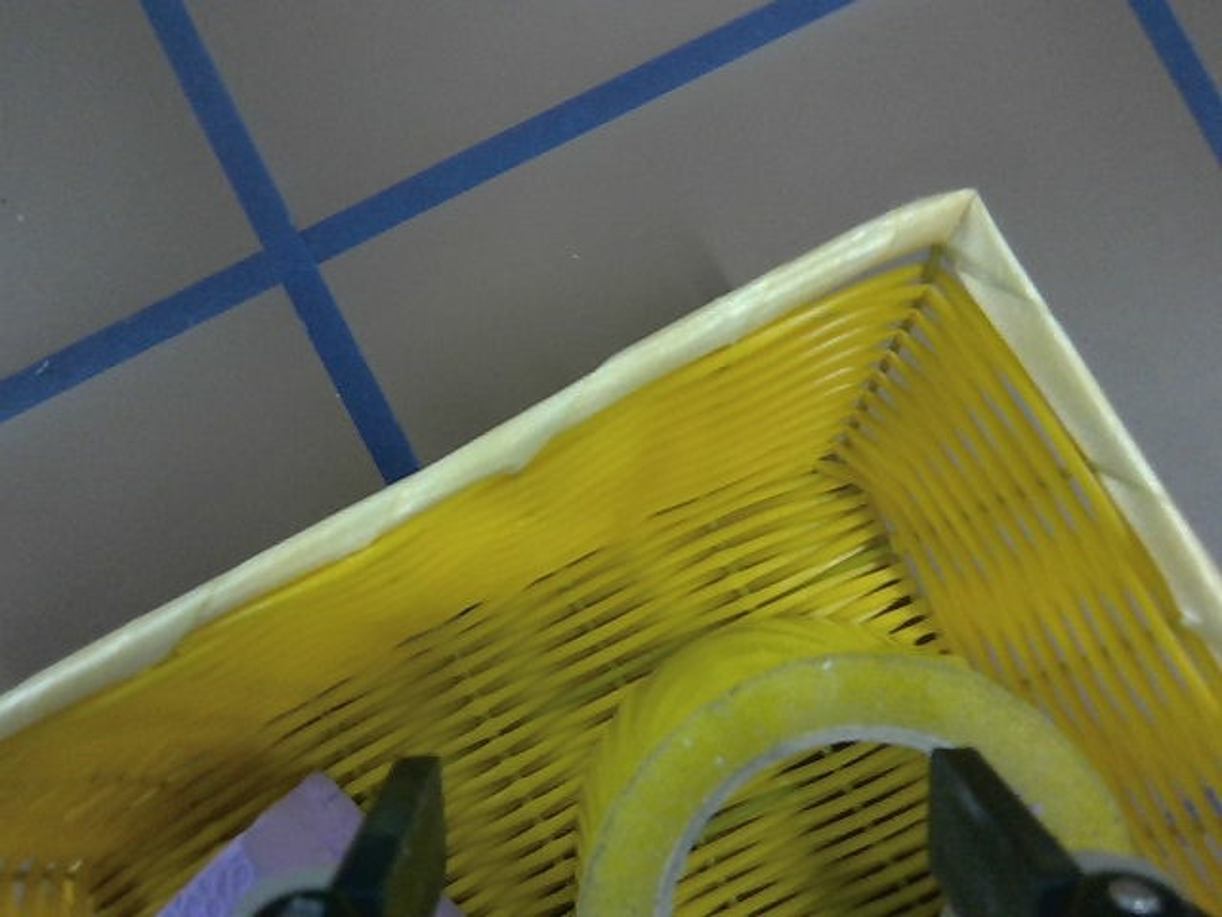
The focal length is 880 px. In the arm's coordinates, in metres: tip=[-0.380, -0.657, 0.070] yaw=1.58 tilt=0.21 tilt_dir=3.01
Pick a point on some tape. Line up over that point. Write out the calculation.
Tape: pixel (757, 696)
Going straight down, the gripper lands at: (680, 778)
Offset right in the picture ~ 0.014 m
Offset up in the picture ~ 0.015 m
Picture right, in the arm's axes = (cos(yaw), sin(yaw)) = (cos(1.58), sin(1.58)) = (-0.009, 1.000)
Picture up, in the arm's axes = (-sin(yaw), cos(yaw)) = (-1.000, -0.009)
Move = offset right * picture right + offset up * picture up = 0.014 * (-0.009, 1.000) + 0.015 * (-1.000, -0.009) = (-0.015, 0.014) m
New position = tip + move = (-0.380, -0.657) + (-0.015, 0.014) = (-0.395, -0.643) m
Distance to move = sqrt((-0.015)**2 + 0.014**2) = 0.021 m
Lined up already (within 0.02 m)? 0.021 >= 0.02, so no
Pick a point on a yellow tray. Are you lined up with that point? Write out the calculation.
Yellow tray: pixel (871, 444)
Going straight down, the gripper lands at: (680, 778)
Offset right in the picture ~ 0.052 m
Offset up in the picture ~ 0.068 m
Picture right, in the arm's axes = (cos(yaw), sin(yaw)) = (cos(1.58), sin(1.58)) = (-0.009, 1.000)
Picture up, in the arm's axes = (-sin(yaw), cos(yaw)) = (-1.000, -0.009)
Move = offset right * picture right + offset up * picture up = 0.052 * (-0.009, 1.000) + 0.068 * (-1.000, -0.009) = (-0.068, 0.051) m
New position = tip + move = (-0.380, -0.657) + (-0.068, 0.051) = (-0.448, -0.606) m
Distance to move = sqrt((-0.068)**2 + 0.051**2) = 0.085 m
Lined up (within 0.02 m)? 0.085 >= 0.02, so no
